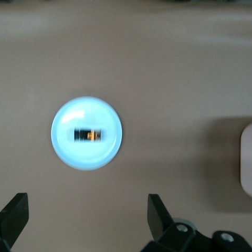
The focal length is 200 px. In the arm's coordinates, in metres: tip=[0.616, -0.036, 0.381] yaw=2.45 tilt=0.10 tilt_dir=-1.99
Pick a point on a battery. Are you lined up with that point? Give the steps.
Battery: at (89, 135)
Going straight down, the gripper lands at: (101, 152)
Offset right in the picture ≈ -0.029 m
Offset up in the picture ≈ 0.047 m
Picture right, in the arm's axes = (cos(yaw), sin(yaw)) = (cos(2.45), sin(2.45)) = (-0.770, 0.638)
Picture up, in the arm's axes = (-sin(yaw), cos(yaw)) = (-0.638, -0.770)
Move = offset right × picture right + offset up × picture up = -0.029 × (-0.770, 0.638) + 0.047 × (-0.638, -0.770) = (-0.008, -0.055) m
New position = tip + move = (0.616, -0.036) + (-0.008, -0.055) = (0.608, -0.091) m
Distance to move = √((-0.008)² + (-0.055)²) = 0.056 m
Lined up (within 0.02 m)? 0.056 ≥ 0.02, so no
